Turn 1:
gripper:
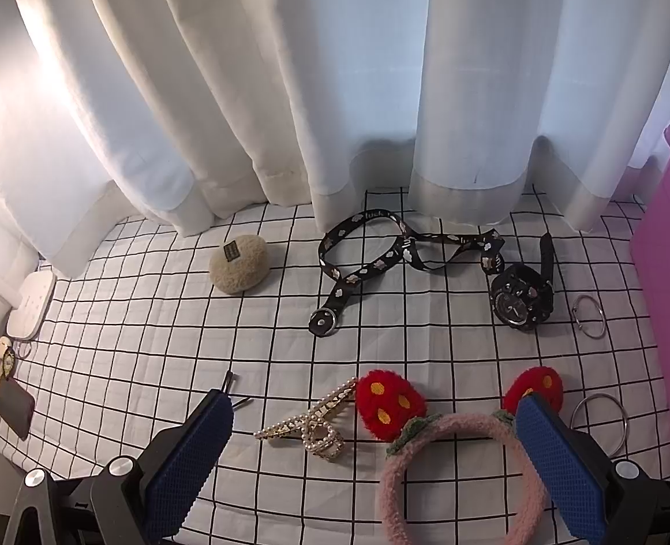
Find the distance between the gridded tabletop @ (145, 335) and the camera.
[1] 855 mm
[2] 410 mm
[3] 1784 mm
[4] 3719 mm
2
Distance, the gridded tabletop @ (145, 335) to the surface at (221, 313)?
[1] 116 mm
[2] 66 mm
1
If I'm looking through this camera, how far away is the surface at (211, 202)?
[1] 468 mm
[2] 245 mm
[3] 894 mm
1
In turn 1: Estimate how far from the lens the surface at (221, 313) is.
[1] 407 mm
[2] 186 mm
1
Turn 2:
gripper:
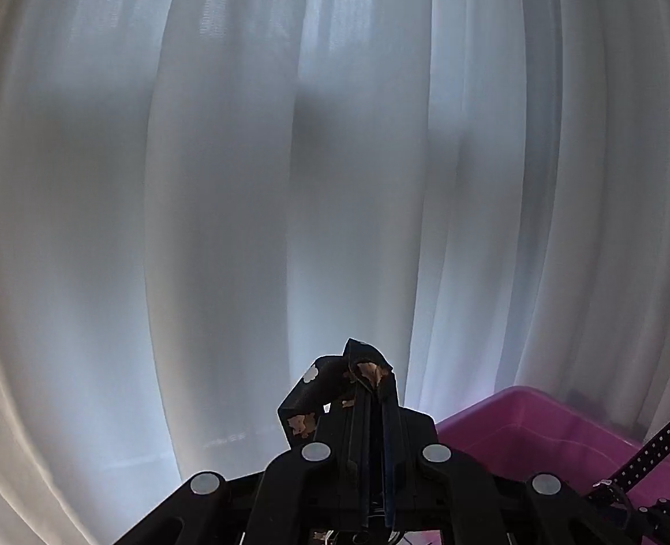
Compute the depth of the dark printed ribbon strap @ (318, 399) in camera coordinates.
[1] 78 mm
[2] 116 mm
2
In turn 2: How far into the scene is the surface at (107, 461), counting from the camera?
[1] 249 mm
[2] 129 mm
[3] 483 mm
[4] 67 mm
1
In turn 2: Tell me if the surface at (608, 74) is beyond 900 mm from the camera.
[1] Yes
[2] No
2
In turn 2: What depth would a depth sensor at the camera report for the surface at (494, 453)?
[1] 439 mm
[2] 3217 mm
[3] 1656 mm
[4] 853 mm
1
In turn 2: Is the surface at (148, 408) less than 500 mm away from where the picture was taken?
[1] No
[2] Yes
2
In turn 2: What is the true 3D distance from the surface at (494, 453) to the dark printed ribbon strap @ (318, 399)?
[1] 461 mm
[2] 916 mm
1
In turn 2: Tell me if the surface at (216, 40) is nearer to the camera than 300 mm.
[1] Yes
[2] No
1
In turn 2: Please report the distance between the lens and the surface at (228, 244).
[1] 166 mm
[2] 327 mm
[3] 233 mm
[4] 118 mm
3
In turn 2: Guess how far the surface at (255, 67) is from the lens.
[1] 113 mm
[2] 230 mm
2
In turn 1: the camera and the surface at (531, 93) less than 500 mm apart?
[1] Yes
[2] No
1
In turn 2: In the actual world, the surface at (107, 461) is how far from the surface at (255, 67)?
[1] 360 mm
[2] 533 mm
1
